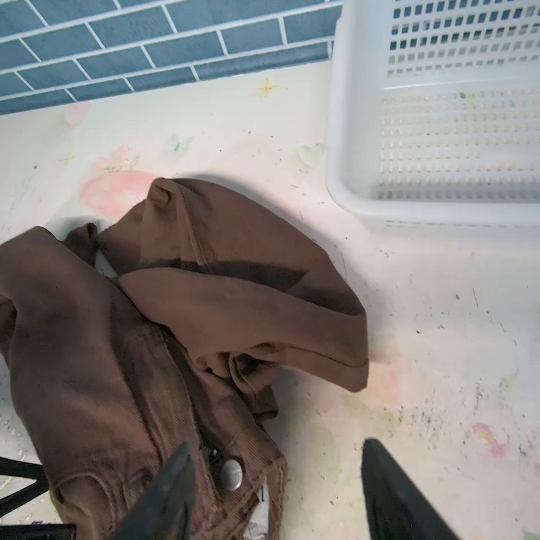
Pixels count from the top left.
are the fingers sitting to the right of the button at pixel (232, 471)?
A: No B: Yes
B

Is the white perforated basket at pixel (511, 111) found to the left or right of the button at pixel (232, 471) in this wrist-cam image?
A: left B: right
B

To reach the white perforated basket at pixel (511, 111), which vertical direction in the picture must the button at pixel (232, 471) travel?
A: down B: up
B

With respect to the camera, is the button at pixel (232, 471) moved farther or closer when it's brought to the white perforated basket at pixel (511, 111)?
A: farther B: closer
A

